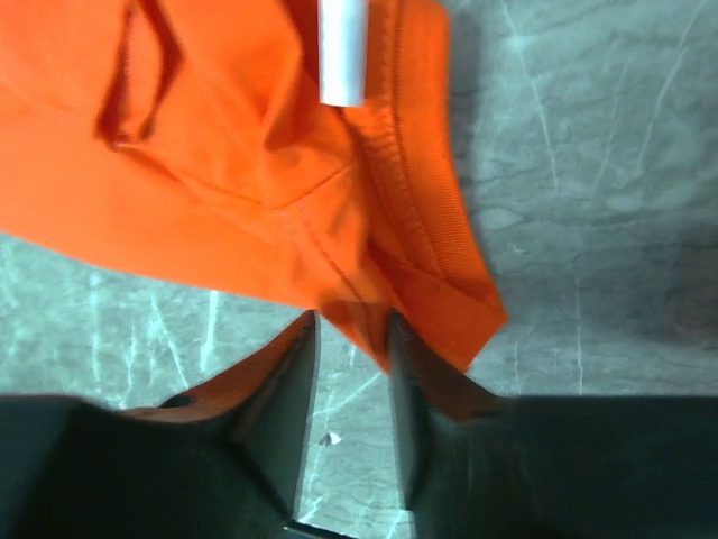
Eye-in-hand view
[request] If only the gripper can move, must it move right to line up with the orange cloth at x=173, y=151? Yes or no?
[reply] No
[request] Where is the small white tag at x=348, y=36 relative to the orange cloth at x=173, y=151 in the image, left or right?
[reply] right
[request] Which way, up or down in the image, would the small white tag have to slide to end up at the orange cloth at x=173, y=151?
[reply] down
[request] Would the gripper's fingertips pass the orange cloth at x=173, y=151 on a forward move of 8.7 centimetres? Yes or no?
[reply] Yes
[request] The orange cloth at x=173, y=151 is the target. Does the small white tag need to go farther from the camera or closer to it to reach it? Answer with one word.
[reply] farther
